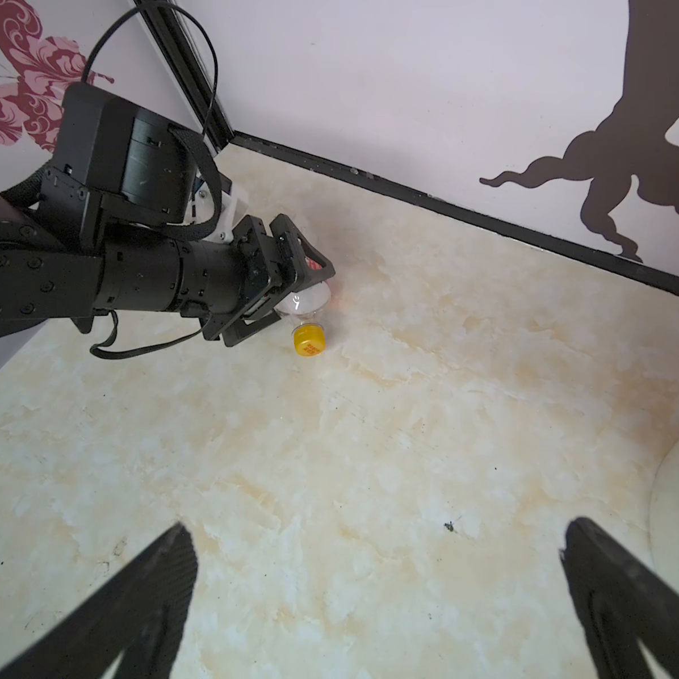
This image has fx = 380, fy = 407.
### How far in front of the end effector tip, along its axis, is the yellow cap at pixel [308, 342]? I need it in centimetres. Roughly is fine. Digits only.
27

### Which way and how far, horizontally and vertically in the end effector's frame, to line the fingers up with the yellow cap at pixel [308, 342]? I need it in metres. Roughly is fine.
left: 0.07, down: 0.10

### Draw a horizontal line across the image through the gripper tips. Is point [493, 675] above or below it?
below

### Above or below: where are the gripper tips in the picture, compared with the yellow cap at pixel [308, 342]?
below

